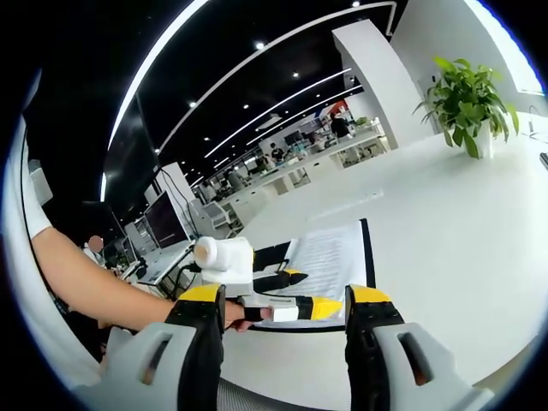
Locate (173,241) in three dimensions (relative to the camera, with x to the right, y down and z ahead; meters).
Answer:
(-0.498, 0.149, 0.717)

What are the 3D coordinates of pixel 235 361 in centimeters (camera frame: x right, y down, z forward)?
(-8.1, 26.3, 22.2)

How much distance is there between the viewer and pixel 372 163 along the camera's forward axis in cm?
91.5

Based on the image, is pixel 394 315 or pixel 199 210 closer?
pixel 394 315

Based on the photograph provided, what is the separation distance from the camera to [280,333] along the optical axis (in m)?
0.256

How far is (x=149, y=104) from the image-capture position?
6.634 ft

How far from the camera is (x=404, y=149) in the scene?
0.833 meters

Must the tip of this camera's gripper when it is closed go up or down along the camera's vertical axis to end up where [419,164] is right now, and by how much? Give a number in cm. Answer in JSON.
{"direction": "up", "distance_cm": 24.2}

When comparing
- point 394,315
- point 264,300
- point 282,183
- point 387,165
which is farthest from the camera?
point 282,183

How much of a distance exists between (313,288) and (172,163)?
5.342 m

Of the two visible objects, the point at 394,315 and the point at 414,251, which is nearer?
the point at 394,315

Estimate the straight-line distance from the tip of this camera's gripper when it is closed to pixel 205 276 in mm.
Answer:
115

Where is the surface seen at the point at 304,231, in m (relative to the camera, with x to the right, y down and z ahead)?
(0.075, 0.073, 0.592)

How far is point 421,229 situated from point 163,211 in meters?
0.893

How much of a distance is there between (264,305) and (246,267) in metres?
0.052

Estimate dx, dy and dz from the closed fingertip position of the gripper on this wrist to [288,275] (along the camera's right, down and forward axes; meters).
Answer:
(0.007, 0.051, 0.172)

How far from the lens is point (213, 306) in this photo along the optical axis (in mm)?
78

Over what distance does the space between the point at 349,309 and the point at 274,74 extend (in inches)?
173.88

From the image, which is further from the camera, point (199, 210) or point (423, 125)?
point (199, 210)

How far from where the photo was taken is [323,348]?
19.5 centimetres

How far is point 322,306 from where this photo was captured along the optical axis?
0.684 ft

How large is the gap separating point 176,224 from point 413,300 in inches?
30.88

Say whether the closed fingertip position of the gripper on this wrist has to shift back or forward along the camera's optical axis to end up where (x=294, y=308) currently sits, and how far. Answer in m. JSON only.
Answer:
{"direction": "forward", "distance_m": 0.074}

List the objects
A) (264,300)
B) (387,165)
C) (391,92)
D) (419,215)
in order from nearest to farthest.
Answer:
(264,300)
(419,215)
(387,165)
(391,92)

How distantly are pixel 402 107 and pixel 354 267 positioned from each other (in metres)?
2.819

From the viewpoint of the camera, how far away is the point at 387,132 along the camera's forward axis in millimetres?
2418

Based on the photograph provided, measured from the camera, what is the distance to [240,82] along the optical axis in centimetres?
301.1
